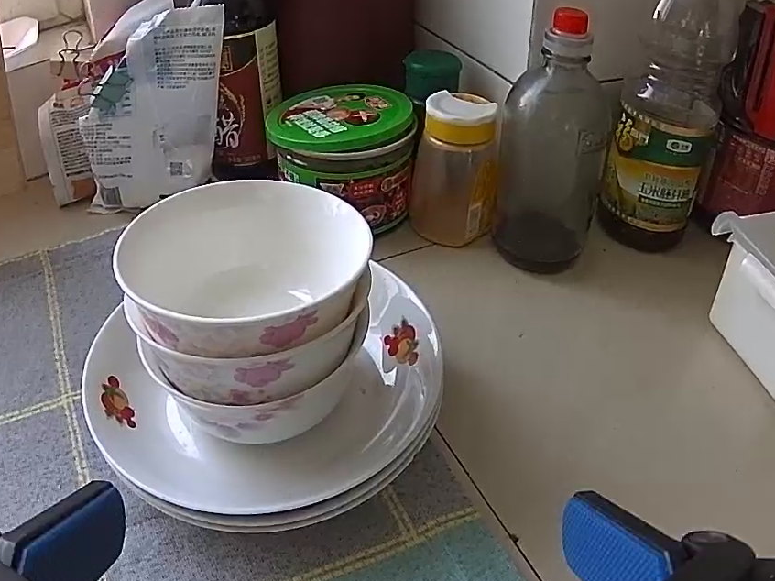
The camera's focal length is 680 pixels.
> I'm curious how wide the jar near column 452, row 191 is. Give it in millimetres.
Something like 55 mm.
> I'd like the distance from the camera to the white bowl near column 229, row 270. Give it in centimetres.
The depth is 32.7 cm.
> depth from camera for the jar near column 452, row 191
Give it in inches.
That's 17.6 in.
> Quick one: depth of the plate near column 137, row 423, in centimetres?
Approximately 33.2 cm.
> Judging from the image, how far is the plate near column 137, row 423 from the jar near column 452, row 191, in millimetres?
About 254 mm, straight-line.
